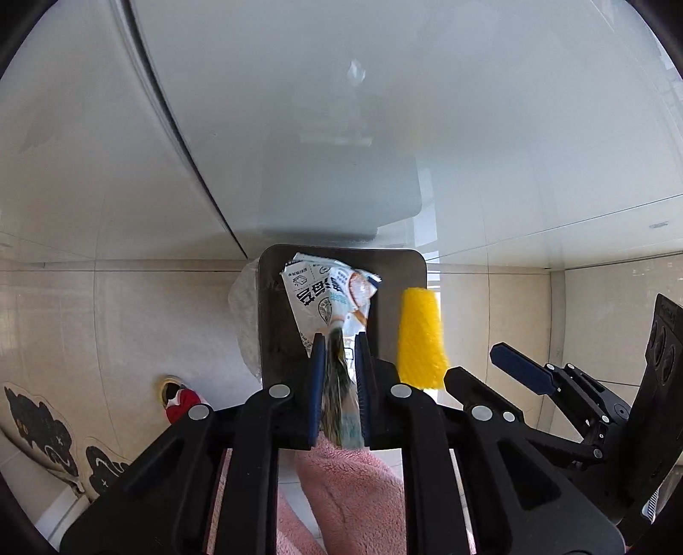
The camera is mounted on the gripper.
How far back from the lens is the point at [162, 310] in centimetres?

51.4

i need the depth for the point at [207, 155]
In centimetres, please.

12.1

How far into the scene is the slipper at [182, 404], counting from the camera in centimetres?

46.0

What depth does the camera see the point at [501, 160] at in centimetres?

12.6

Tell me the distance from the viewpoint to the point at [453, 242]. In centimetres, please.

38.6

